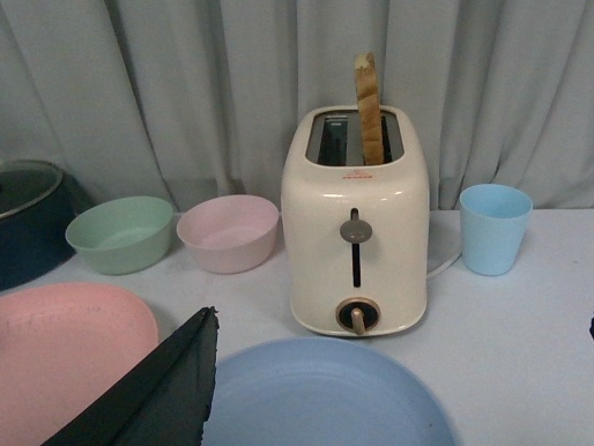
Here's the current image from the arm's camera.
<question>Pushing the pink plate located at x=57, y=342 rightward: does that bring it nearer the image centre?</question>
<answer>yes</answer>
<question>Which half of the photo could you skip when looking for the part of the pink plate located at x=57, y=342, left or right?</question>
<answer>right</answer>
